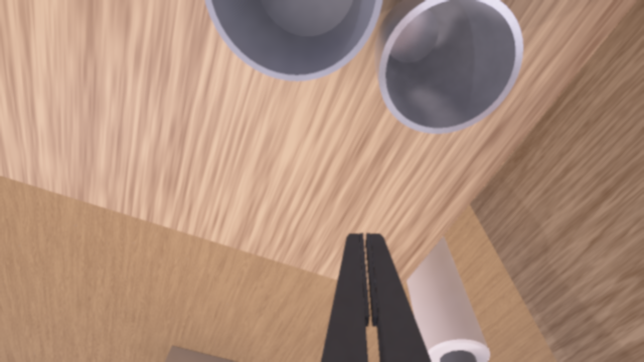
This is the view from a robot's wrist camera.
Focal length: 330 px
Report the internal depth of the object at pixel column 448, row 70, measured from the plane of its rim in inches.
4.0 inches
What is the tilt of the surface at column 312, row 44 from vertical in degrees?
6 degrees
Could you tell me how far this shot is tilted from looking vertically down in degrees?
33 degrees
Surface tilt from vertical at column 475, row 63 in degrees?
5 degrees
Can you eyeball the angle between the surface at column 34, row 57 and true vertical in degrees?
90 degrees
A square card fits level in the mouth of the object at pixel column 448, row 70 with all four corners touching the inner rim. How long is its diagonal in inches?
2.5 inches
